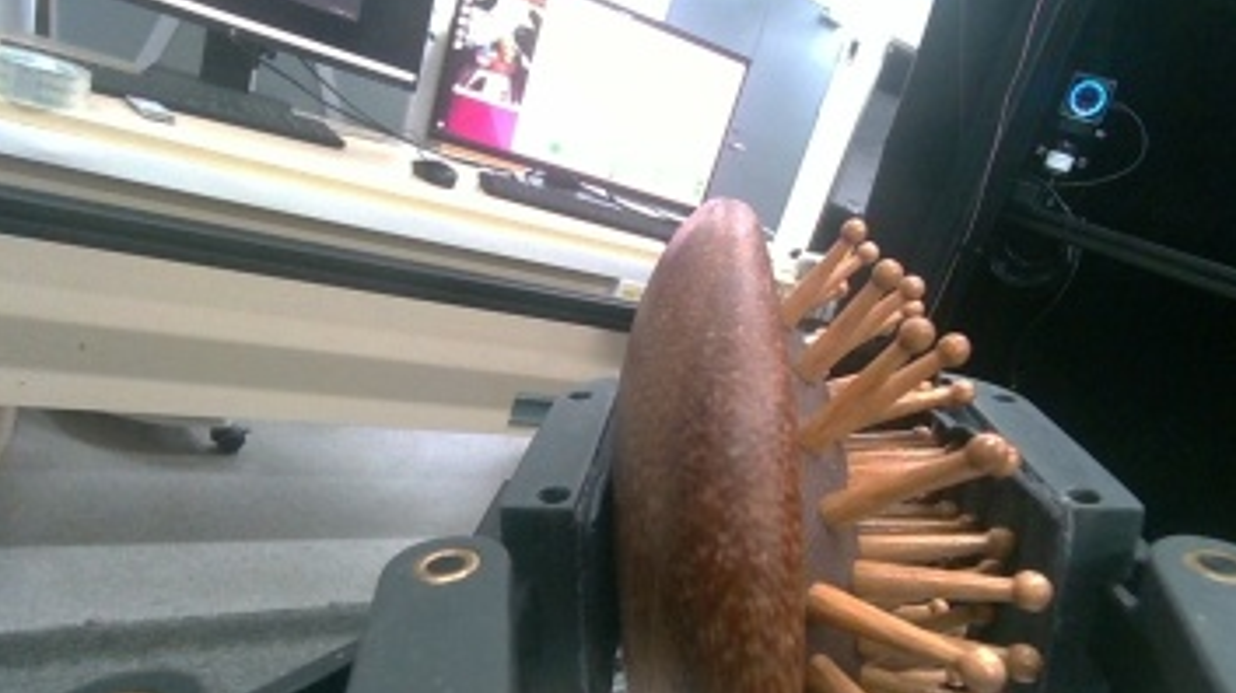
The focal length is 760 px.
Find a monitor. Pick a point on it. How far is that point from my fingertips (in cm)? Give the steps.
Where the fingertips would meet: at (773, 442), depth ≈ 11.4 cm
Monitor: at (586, 92), depth ≈ 155.9 cm
Ahead = object depth - fingertip depth = 155.9 - 11.4 = 144.5 cm
Right of the fingertips ≈ -26.1 cm
Down from the fingertips ≈ -62.4 cm
Total distance = √(ahead² + right² + down²) = √(144.5² + (-26.1)² + (-62.4)²) = 159.5 cm
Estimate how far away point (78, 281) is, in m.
1.03
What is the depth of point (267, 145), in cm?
116.4
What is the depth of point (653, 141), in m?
1.66
